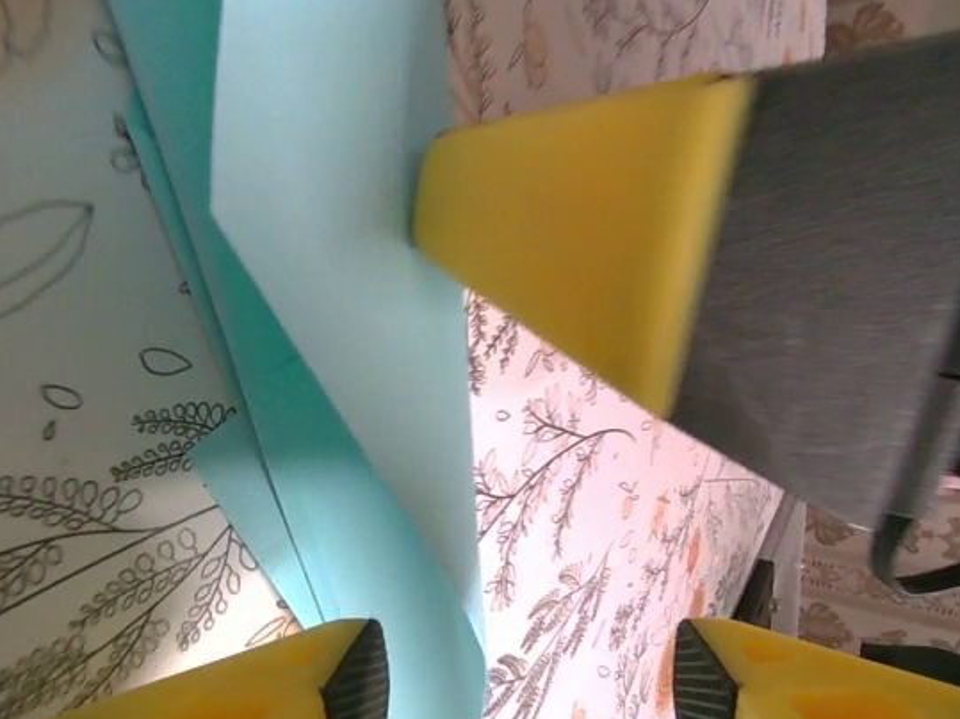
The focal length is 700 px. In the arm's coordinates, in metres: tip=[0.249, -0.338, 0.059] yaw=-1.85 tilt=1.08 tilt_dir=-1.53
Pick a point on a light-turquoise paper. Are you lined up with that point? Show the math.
Light-turquoise paper: at (346, 550)
Where the gripper would land if lowered vertically: (306, 586)
Offset right in the image ≈ 0.007 m
Offset up in the image ≈ 0.003 m
Image right, in the arm's axes = (cos(yaw), sin(yaw)) = (cos(-1.85), sin(-1.85)) = (-0.276, -0.961)
Image up, in the arm's axes = (-sin(yaw), cos(yaw)) = (0.961, -0.276)
Move = offset right × image right + offset up × image up = 0.007 × (-0.276, -0.961) + 0.003 × (0.961, -0.276) = (0.001, -0.008) m
Goal = tip + move = (0.249, -0.338) + (0.001, -0.008) = (0.250, -0.346) m
Distance to move = √(0.001² + (-0.008)²) = 0.008 m
Lined up (within 0.02 m)? 0.008 < 0.02, so yes
